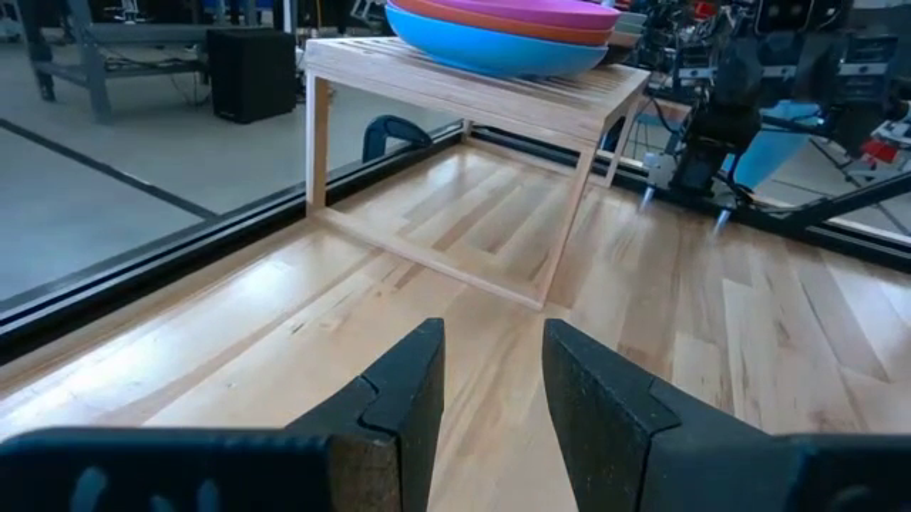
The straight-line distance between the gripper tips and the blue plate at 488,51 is 28.3 cm.
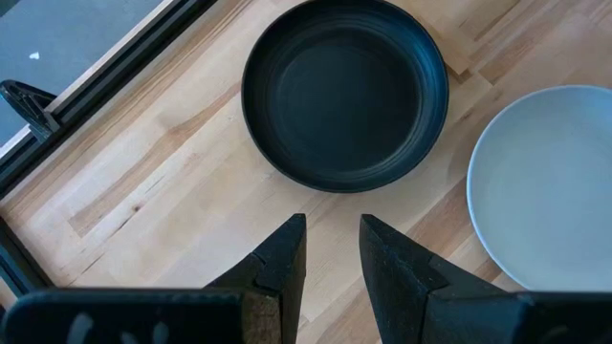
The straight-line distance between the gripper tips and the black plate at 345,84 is 23.7 cm.
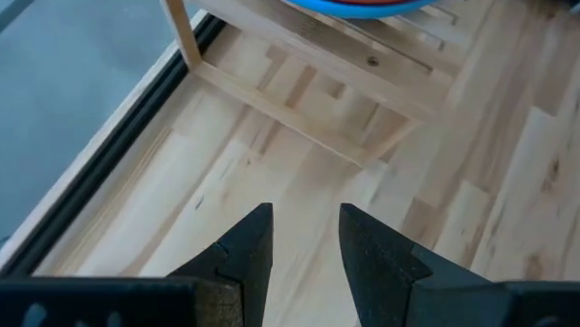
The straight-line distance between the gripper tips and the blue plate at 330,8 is 14.1 cm.
